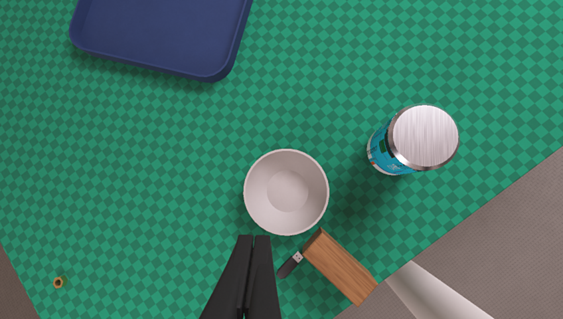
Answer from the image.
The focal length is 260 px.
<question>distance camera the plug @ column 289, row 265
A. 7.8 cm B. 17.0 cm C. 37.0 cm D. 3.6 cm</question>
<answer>C</answer>
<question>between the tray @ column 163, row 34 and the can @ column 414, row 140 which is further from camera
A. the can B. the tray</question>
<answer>B</answer>
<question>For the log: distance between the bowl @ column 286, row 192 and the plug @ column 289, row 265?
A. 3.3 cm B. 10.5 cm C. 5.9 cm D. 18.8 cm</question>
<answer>B</answer>
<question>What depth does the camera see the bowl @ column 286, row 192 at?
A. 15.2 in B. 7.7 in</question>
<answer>A</answer>
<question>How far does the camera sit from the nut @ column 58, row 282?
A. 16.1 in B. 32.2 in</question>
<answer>A</answer>
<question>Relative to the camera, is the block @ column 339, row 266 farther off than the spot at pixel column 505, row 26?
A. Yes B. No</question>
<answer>B</answer>
